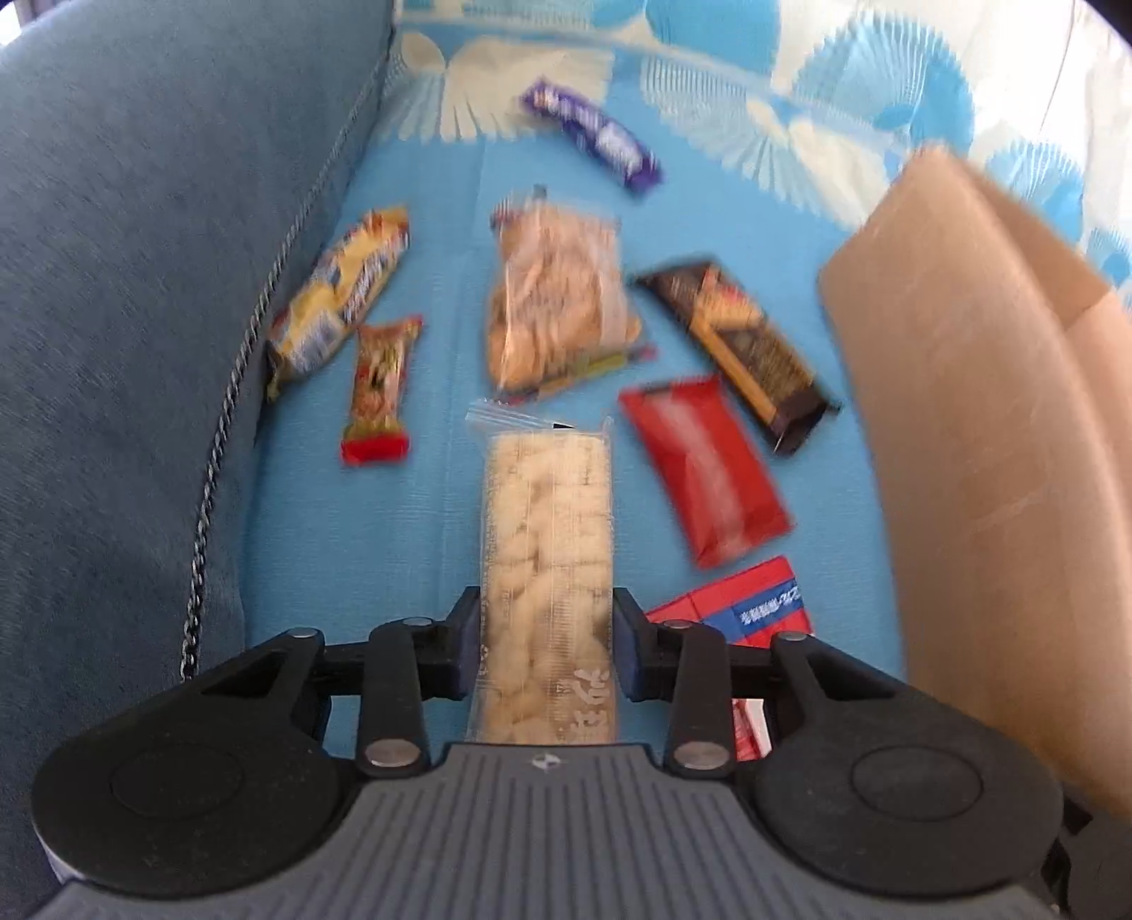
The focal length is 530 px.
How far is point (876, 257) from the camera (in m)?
0.238
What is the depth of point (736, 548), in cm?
20.0
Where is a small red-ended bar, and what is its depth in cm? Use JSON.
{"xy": [378, 390], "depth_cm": 19.5}
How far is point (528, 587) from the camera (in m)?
0.136
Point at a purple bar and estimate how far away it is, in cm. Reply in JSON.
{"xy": [602, 142], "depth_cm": 28.1}
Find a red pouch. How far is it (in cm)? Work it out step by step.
Pixel: (707, 470)
Edge pixels: (667, 383), (747, 551)
Apparent size = sqrt((747 - 667)^2 + (551 - 383)^2) = 186 px
Real size: about 7.9 cm
Depth = focal length * real size / apparent size = 530 * 7.9 / 186 = 22.5 cm
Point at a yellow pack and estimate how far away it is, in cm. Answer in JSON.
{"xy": [339, 290], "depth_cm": 20.9}
